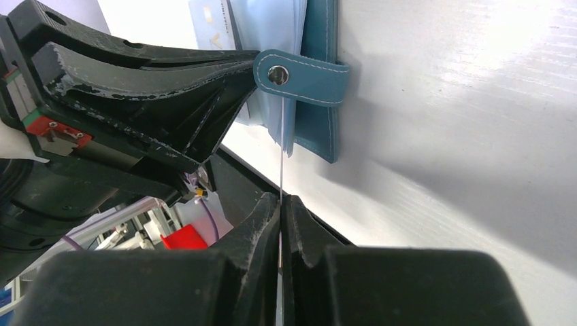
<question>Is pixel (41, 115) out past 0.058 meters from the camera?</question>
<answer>Yes.</answer>
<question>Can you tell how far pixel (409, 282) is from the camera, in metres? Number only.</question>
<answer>0.031</answer>
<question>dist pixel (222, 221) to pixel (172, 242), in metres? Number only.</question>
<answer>0.316</answer>
